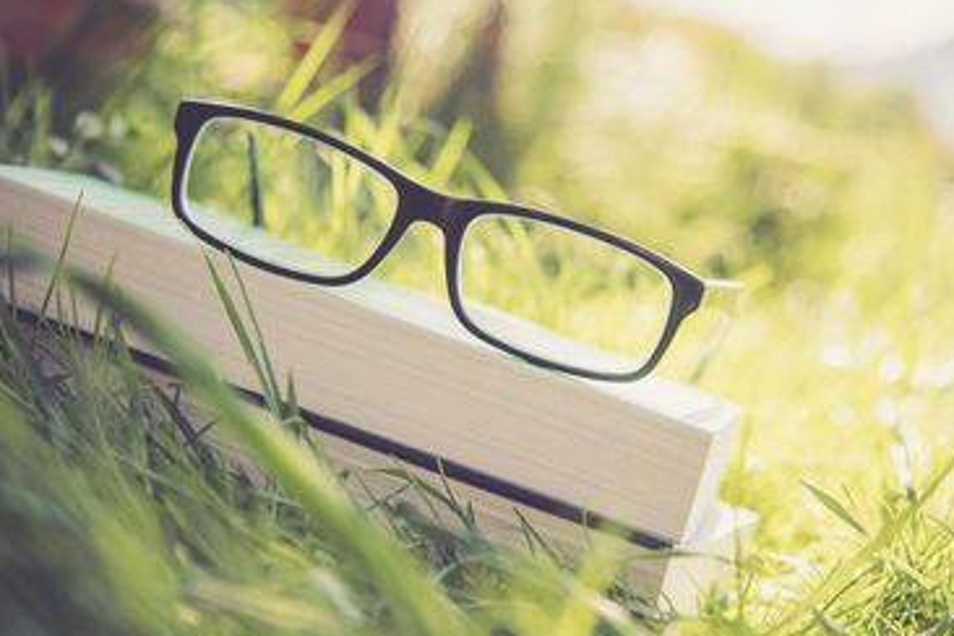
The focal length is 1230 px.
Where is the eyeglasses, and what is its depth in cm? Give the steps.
Location: (486, 241)
Opposite edges: (178, 157), (715, 340)
Size in the image = √((715 − 178)² + (340 − 157)²) = 567 px
Actual size ≈ 16.4 cm
Distance from the camera = focal length × actual size ÷ size in the image = 1230 × 16.4 ÷ 567 = 35.6 cm
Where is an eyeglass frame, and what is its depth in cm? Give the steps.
Location: (428, 215)
Opposite edges: (178, 147), (684, 319)
Size in the image = √((684 − 178)² + (319 − 147)²) = 534 px
Actual size ≈ 11.1 cm
Distance from the camera = focal length × actual size ÷ size in the image = 1230 × 11.1 ÷ 534 = 25.6 cm
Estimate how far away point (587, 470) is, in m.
0.225
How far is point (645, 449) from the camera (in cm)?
22.1
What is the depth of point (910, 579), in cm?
23.4
